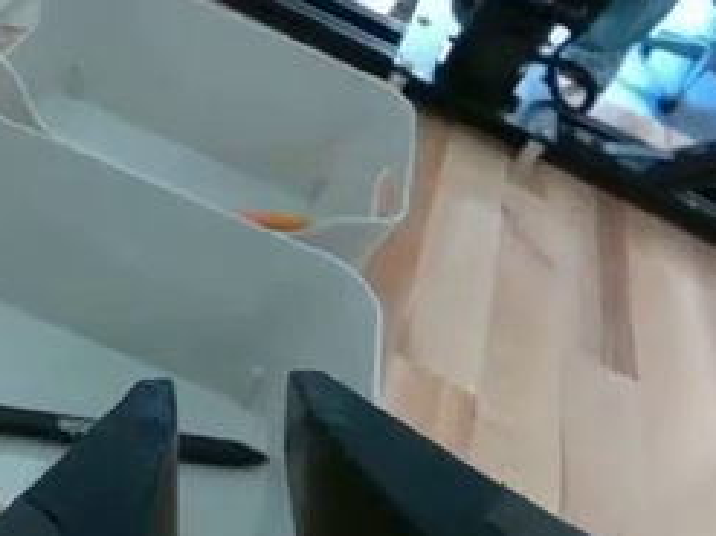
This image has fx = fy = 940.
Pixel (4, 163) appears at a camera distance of 0.330 m.
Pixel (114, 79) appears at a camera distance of 0.496 m.
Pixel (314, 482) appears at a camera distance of 0.094 m.
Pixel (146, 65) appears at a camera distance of 0.492 m.
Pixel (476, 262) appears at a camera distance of 0.569 m.
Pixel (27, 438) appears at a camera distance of 0.320 m.
